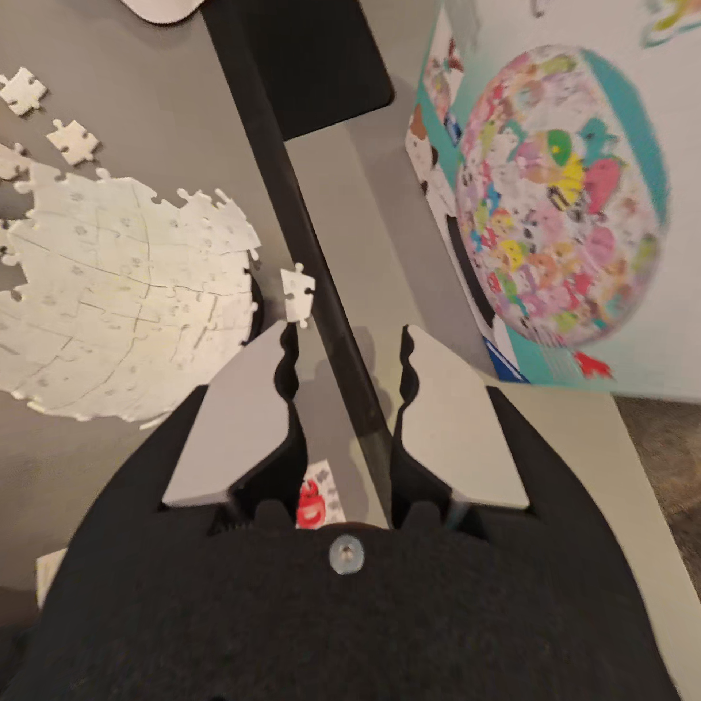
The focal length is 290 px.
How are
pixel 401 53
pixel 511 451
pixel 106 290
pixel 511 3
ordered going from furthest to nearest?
1. pixel 401 53
2. pixel 106 290
3. pixel 511 3
4. pixel 511 451

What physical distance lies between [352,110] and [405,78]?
1.89 inches

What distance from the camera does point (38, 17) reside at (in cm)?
23.0

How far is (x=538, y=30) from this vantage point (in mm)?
97

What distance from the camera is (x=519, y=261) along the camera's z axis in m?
0.147

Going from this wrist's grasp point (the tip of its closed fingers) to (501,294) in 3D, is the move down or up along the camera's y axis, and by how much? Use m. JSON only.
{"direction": "up", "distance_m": 0.023}

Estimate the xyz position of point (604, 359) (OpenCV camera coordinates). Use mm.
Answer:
(102, 4, 118)

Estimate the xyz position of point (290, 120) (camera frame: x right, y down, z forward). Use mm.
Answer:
(-46, -176, 226)

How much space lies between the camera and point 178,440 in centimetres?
7.3

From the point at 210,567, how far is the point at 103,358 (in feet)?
0.600

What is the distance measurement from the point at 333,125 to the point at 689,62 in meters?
0.212

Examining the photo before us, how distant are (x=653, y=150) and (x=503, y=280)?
0.087 metres

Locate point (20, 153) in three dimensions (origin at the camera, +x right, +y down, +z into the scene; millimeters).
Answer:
(-249, -149, 222)

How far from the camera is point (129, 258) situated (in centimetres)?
18.9

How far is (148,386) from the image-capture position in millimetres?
176

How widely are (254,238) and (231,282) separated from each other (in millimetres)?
49

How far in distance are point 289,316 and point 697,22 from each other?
19.6 centimetres

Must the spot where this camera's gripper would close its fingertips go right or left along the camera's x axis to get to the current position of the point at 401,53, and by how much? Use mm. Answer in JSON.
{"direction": "right", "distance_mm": 40}

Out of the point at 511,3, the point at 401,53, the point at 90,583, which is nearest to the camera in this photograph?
the point at 90,583

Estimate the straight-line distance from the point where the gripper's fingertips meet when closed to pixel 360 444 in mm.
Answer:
101

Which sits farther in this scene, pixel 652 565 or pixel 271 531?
pixel 652 565

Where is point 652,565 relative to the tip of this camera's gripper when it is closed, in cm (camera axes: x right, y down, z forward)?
(20.7, 15.7, 5.7)

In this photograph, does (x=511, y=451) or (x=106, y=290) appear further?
(x=106, y=290)

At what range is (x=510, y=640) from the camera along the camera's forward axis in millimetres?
41

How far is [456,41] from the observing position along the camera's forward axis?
133 mm

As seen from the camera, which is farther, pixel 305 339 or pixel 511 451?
pixel 305 339

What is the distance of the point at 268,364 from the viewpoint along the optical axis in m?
0.098
